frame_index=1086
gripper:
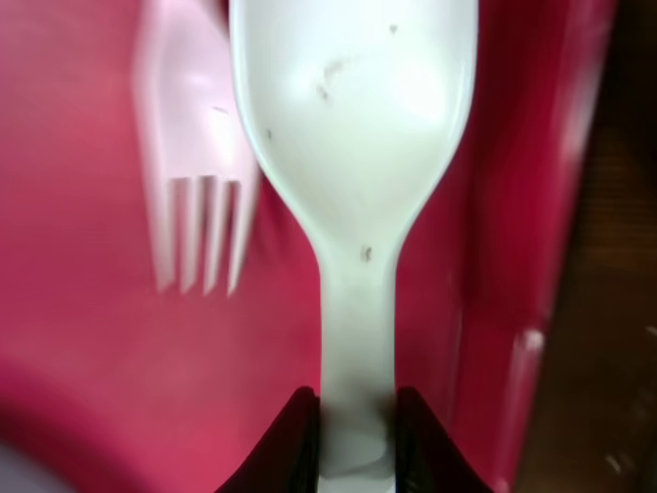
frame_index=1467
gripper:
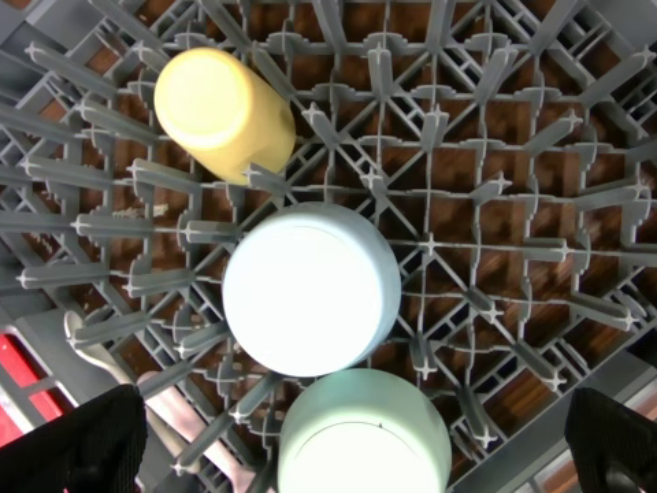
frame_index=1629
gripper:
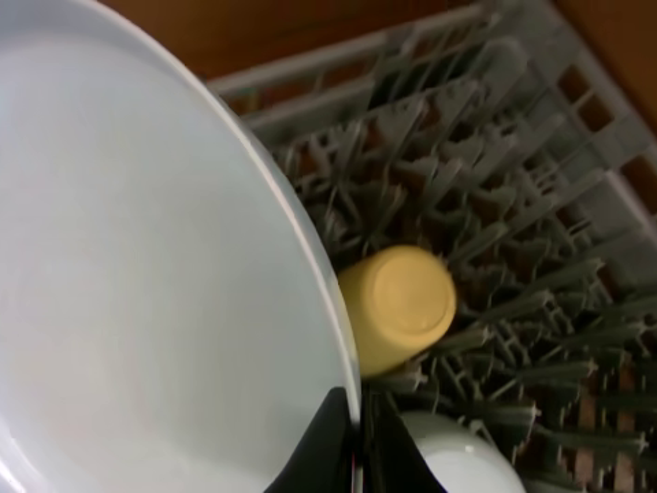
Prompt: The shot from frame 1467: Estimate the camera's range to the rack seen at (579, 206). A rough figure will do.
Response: 31 centimetres

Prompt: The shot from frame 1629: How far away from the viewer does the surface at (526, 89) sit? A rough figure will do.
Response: 41 centimetres

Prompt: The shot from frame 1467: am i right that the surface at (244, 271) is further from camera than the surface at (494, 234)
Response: nope

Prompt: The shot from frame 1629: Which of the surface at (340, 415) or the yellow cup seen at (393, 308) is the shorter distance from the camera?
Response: the surface at (340, 415)

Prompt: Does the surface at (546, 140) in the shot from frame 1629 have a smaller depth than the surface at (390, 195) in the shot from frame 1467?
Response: nope

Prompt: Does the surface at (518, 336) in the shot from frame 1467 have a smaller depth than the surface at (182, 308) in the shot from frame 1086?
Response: nope

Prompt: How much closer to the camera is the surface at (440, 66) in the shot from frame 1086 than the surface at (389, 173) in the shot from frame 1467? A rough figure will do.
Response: 26 centimetres

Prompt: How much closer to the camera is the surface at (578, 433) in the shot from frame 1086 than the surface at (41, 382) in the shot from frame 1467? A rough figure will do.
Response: 19 centimetres

